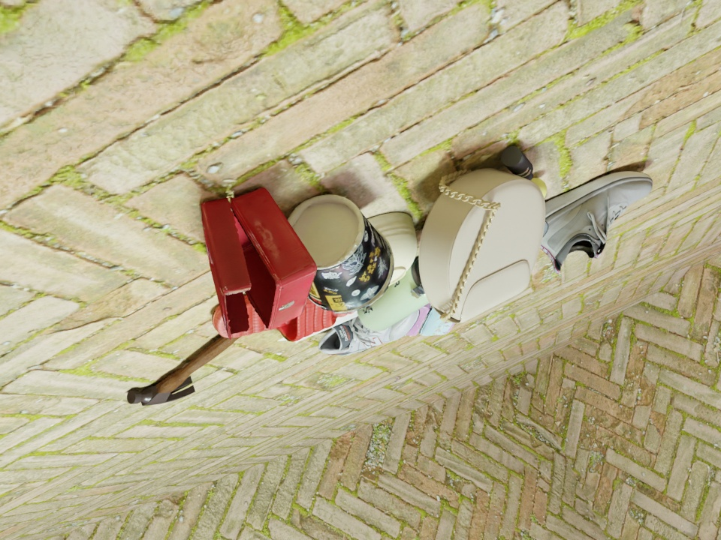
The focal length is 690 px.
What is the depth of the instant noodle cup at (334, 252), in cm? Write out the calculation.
Edge pixels: (327, 194), (359, 308)
Real span across the line of sight: about 15.4 cm
Apparent span = sqrt((359 - 327)^2 + (308 - 194)^2) = 118 px
Depth = focal length * real span / apparent span = 690 * 15.4 / 118 = 90.1 cm
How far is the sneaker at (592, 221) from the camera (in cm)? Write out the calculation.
Edge pixels: (542, 240), (650, 191)
Real span across the line of sight: about 21.9 cm
Apparent span = sqrt((650 - 542)^2 + (240 - 191)^2) = 119 px
Depth = focal length * real span / apparent span = 690 * 21.9 / 119 = 127.0 cm
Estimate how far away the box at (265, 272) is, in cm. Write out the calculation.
Edge pixels: (252, 190), (273, 329)
Real span across the line of sight: about 16.7 cm
Apparent span = sqrt((273 - 252)^2 + (329 - 190)^2) = 141 px
Depth = focal length * real span / apparent span = 690 * 16.7 / 141 = 81.7 cm
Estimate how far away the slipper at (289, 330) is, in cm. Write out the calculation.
Edge pixels: (213, 311), (353, 317)
Real span across the line of sight: about 22.5 cm
Apparent span = sqrt((353 - 213)^2 + (317 - 311)^2) = 140 px
Depth = focal length * real span / apparent span = 690 * 22.5 / 140 = 110.9 cm
